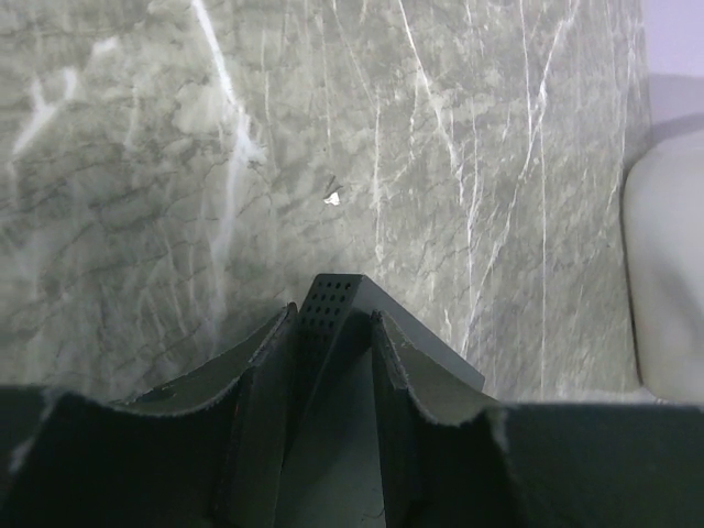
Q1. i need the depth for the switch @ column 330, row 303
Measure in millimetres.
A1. It's roughly 152 millimetres from the lens.

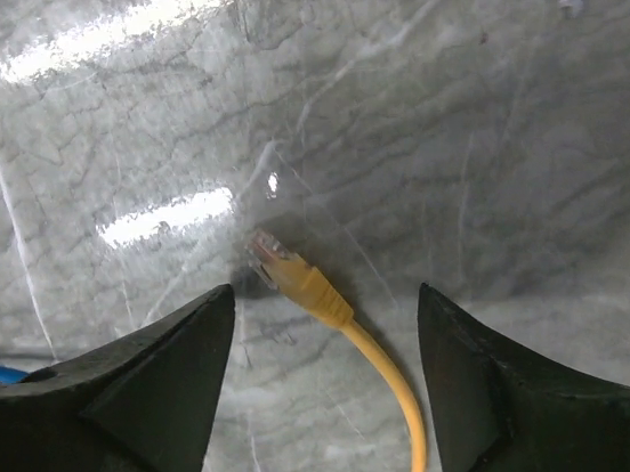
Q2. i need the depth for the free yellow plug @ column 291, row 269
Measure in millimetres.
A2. It's roughly 141 millimetres from the lens.

